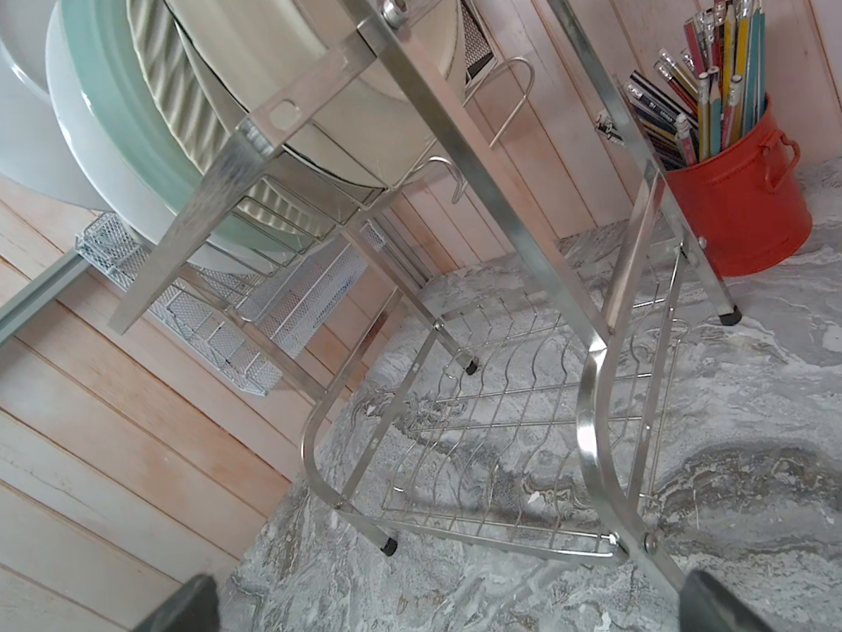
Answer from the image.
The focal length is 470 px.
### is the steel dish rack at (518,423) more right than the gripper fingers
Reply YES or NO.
YES

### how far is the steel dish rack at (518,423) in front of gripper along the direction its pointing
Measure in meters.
0.339

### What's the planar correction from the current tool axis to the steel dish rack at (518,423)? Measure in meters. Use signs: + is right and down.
(0.080, 0.218)

